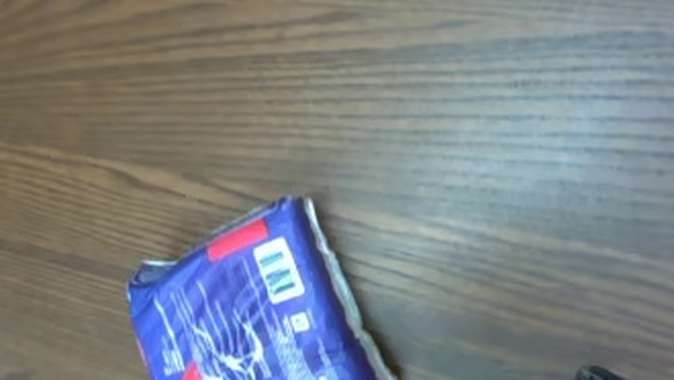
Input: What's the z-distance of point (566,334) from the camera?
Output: 38.7 centimetres
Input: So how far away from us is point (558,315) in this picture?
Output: 38.8 centimetres
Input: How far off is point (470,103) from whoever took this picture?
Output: 40.3 centimetres
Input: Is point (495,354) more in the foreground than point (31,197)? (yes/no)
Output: Yes
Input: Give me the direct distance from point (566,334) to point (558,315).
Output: 1.0 centimetres
